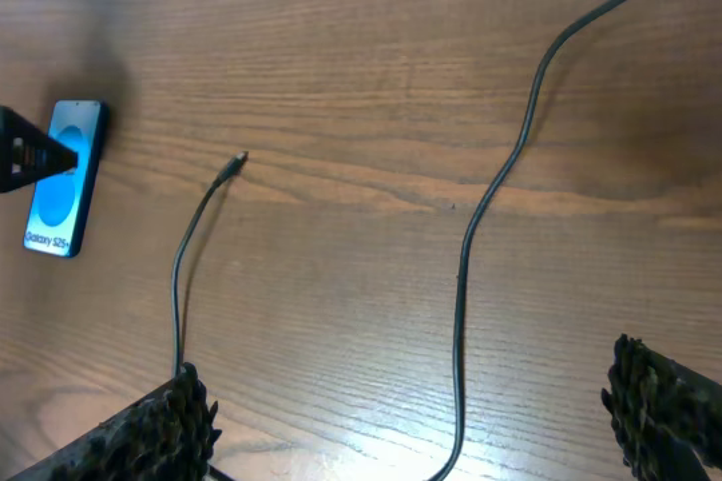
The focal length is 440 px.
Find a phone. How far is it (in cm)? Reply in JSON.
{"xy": [79, 119], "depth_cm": 41.9}
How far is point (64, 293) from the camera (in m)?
0.416
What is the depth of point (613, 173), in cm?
26.5
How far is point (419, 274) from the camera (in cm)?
29.8
